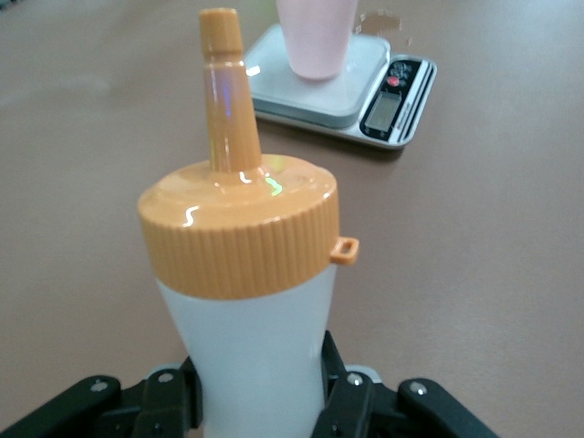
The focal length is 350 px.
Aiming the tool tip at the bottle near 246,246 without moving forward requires 0 centimeters left and 6 centimeters up.
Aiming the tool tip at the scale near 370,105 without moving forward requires 9 centimeters right and 15 centimeters up.
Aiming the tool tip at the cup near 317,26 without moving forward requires 3 centimeters right and 21 centimeters up.
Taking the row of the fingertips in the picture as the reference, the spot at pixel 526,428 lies below it.
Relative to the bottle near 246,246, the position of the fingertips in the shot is lower.
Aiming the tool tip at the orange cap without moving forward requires 0 centimeters left and 7 centimeters up.
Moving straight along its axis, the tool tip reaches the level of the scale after 20 centimeters.
